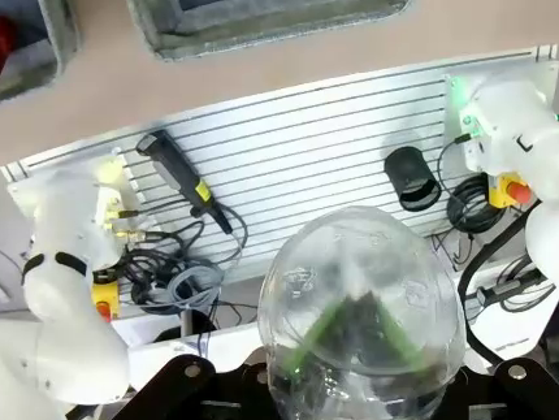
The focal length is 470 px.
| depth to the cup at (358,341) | 10 cm |
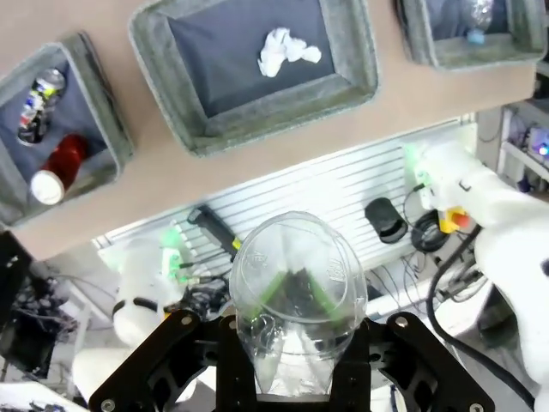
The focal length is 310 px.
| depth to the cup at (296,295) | 10 cm |
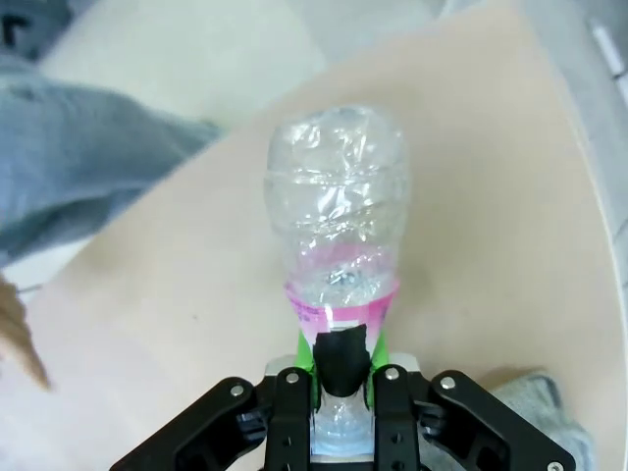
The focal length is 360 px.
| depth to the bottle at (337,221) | 10 cm |
